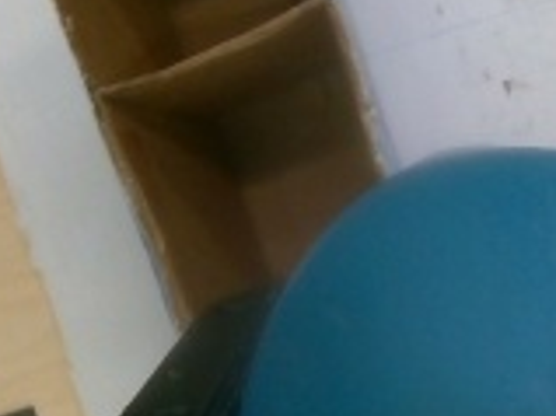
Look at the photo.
The distance between the lens and the surface at (232, 190) is 45.0 centimetres.
The distance between the camera and the surface at (15, 12) comes out to 49.7 centimetres.
The picture puts the surface at (197, 19) at a depth of 46.5 centimetres.
For the surface at (522, 40) versus the surface at (33, 162), closer to the camera is the surface at (522, 40).
